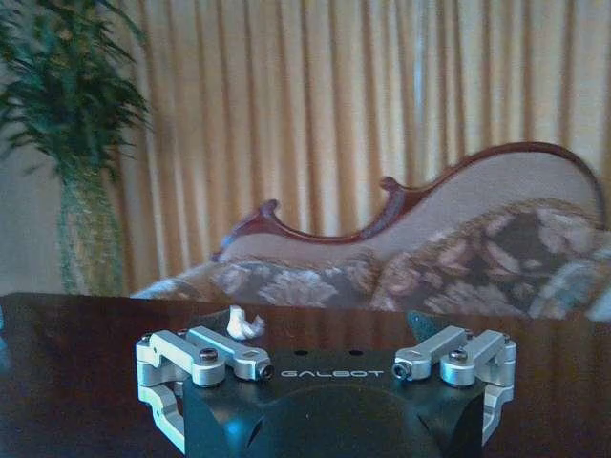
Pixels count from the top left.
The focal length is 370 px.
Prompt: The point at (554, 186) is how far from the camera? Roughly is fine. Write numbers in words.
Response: One hundred thirty-nine centimetres.

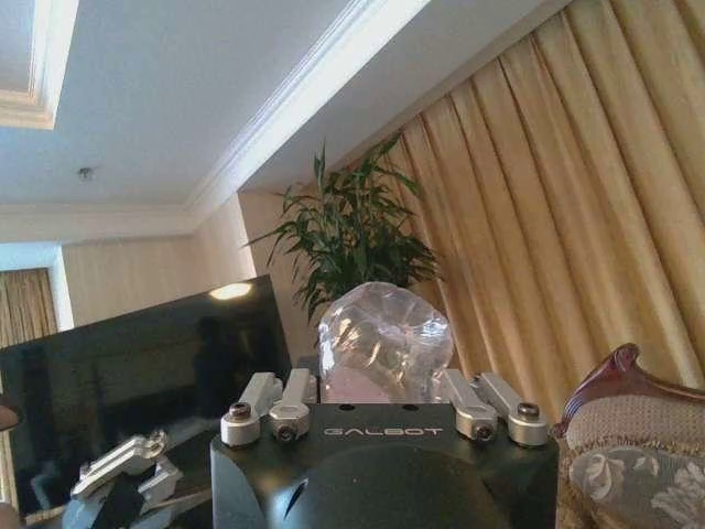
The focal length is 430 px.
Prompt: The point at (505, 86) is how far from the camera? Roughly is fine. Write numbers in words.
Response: Two hundred twenty-one centimetres.

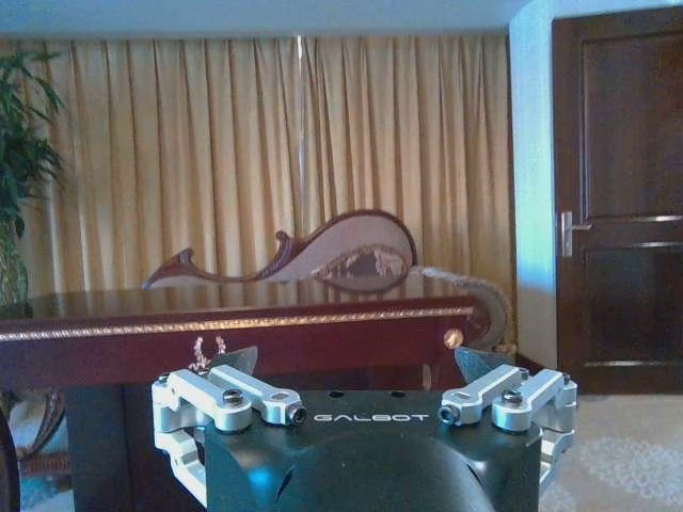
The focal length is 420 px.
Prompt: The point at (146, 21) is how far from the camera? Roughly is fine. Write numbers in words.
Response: Two hundred fifty-eight centimetres.

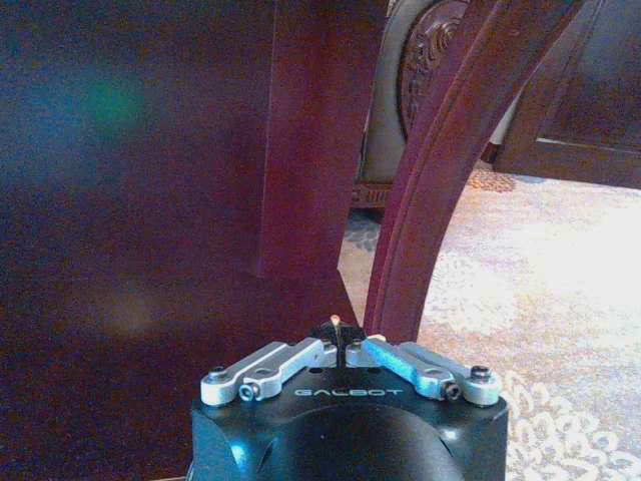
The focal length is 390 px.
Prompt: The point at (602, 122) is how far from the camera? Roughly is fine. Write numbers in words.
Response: One hundred seventy centimetres.

